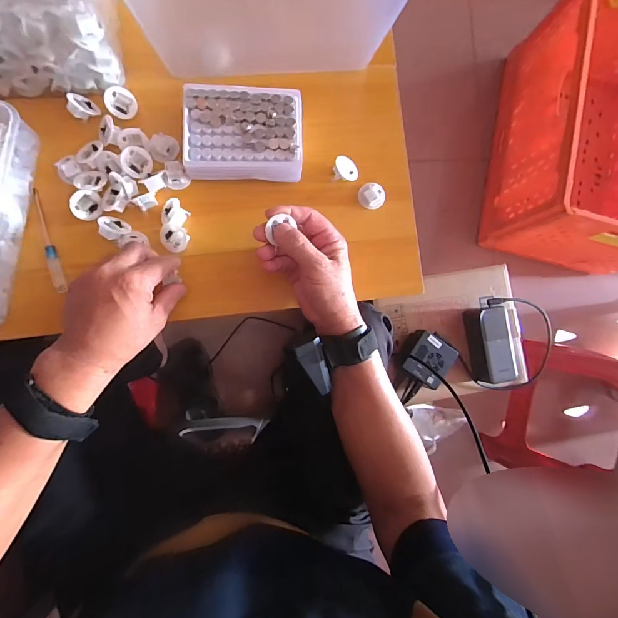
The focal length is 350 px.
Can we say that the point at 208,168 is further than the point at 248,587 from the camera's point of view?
Yes

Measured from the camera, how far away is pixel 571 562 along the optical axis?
1.891ft

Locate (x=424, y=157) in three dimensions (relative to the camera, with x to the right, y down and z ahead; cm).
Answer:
(35.8, -47.0, 107.6)

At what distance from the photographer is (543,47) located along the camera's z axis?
79.0cm

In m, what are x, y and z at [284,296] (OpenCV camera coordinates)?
(-0.030, -0.015, 0.422)

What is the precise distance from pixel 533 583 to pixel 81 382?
2.638 feet

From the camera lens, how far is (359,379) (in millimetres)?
375

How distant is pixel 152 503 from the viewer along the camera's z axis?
512 millimetres

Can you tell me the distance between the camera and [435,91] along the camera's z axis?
3.309 feet

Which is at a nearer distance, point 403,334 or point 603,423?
point 403,334

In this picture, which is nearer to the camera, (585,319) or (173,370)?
(173,370)

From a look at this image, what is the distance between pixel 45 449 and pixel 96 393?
2.16 inches

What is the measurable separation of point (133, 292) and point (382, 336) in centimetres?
28.8

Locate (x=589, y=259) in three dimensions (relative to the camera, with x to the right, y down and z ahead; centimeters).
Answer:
(65.8, -11.5, 81.5)

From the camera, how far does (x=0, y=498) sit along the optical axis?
270mm

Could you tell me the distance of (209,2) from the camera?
38.2 centimetres

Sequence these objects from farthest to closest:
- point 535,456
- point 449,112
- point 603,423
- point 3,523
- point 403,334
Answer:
point 449,112 > point 603,423 > point 535,456 > point 403,334 > point 3,523

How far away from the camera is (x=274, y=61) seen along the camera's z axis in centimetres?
42.9

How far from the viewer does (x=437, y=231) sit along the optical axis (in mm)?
1061

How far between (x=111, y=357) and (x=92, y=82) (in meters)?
0.317

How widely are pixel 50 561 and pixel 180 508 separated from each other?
158mm

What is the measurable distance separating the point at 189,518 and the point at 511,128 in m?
1.093

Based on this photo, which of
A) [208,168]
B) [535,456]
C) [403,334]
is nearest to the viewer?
[208,168]
